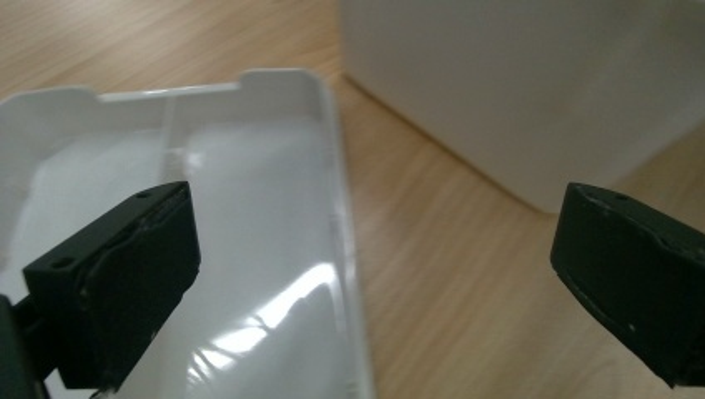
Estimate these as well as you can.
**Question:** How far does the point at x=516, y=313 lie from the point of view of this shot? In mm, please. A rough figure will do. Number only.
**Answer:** 166

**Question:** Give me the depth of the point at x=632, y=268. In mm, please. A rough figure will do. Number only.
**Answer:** 66

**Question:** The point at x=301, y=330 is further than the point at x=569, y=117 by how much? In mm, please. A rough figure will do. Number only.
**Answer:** 29

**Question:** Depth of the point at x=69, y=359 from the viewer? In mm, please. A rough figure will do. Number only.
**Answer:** 57

